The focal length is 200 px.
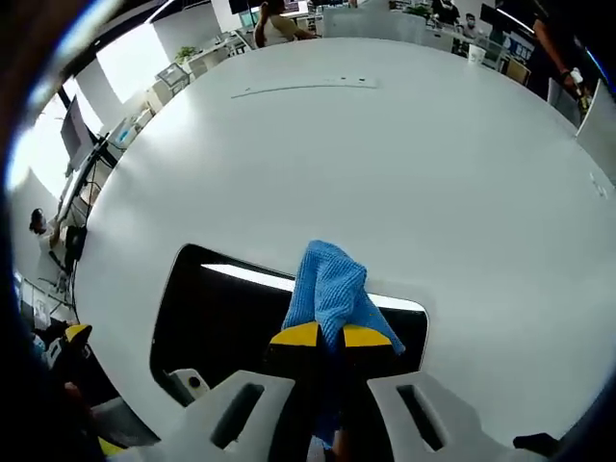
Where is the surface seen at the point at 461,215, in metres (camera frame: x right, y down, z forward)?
(0.132, -0.018, 0.154)

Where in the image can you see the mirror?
(221,318)

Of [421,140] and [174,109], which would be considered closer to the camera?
[421,140]

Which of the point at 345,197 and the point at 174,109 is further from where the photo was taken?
the point at 174,109

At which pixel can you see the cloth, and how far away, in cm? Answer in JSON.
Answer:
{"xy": [329, 289], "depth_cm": 11.0}

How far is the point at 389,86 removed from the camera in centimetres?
27.3

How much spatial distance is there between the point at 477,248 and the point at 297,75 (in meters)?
0.44

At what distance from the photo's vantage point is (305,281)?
12.6 cm

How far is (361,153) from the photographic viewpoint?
199 mm

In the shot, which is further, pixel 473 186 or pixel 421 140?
pixel 421 140

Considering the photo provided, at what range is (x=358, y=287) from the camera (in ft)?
0.36

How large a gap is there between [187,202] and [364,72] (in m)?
0.40

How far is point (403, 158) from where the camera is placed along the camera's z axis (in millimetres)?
190

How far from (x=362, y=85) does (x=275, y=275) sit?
1.109ft

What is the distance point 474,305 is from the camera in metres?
0.12

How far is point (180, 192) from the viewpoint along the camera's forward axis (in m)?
0.22

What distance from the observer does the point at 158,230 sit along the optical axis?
19.7cm

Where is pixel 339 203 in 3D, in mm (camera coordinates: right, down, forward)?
(18, -27, 175)

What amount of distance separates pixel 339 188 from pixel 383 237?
6.1 cm
